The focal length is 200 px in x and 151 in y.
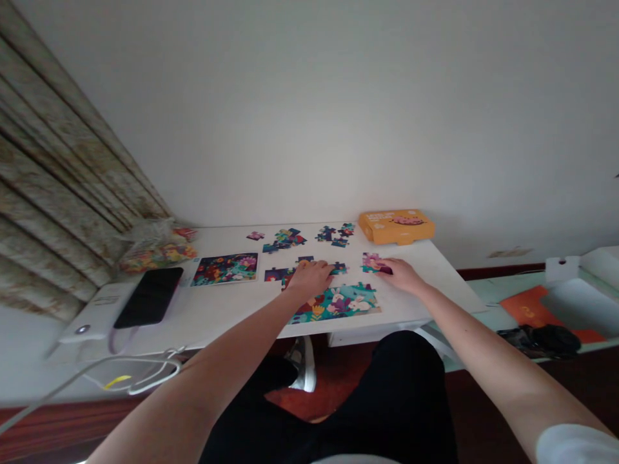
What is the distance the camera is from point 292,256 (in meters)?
0.607

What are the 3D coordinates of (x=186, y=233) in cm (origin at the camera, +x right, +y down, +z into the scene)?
(-37.6, 0.6, 68.2)

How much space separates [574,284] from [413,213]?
0.595 m

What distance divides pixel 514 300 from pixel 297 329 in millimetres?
784

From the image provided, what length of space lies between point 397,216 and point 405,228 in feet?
0.220

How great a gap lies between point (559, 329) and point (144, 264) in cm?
103.5

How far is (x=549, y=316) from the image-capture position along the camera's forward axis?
55.6 centimetres

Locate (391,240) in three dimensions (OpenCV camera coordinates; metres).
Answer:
(0.266, 0.035, 0.621)

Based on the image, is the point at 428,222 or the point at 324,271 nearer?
the point at 324,271

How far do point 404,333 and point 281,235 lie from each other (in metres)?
0.573

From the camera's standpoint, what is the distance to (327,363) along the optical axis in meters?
1.439

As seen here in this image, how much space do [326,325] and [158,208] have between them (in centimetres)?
63.0

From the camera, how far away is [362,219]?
677 millimetres

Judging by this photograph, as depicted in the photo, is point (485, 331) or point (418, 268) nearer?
point (485, 331)

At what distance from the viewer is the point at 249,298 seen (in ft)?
1.678

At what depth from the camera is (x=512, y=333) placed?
49.0 cm

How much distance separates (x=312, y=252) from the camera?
620 mm

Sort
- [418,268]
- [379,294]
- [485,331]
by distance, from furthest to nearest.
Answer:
[418,268]
[379,294]
[485,331]

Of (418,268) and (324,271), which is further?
(418,268)

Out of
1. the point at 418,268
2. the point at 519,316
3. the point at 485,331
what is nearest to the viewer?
the point at 485,331

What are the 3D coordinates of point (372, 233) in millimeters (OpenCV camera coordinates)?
(201, 4, 613)

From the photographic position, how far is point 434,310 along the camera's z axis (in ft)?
1.196

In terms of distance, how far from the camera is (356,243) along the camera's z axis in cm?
64.3
